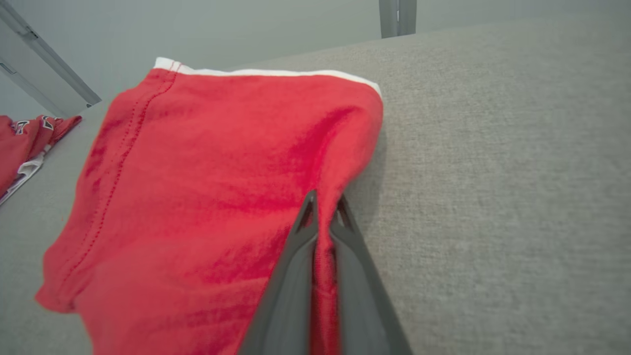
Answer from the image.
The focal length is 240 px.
Operator: Estimate the distance between the camera and pixel (45,99). (in cm) Tell me briefly.
Robot: The camera is 72.0 centimetres from pixel (45,99).
Operator: Quick sanity check: pixel (285,114) more than 23 centimetres out from the camera? Return a boolean.
Robot: false
Operator: Guess how far pixel (223,177) is from the lens. (in cm) Tell me briefly.
Robot: 12.0 centimetres from the camera.
